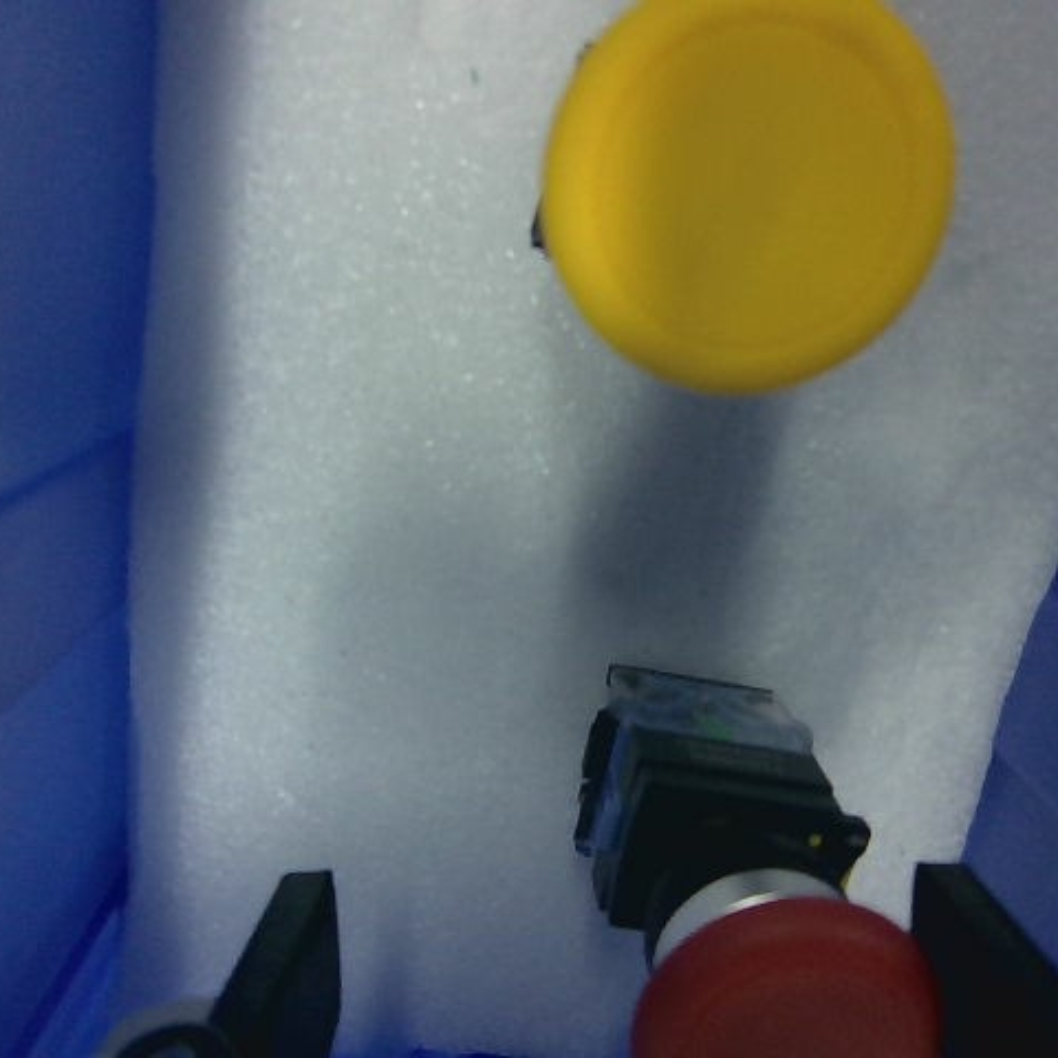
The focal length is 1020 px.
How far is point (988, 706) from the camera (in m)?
0.196
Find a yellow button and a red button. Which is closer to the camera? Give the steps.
Yellow button: pixel (748, 186), depth ≈ 9.3 cm
Red button: pixel (787, 979), depth ≈ 11.8 cm
Comparison: 9.3 < 11.8
Closer: yellow button
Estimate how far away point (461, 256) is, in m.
0.171
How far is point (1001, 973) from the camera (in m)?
0.111
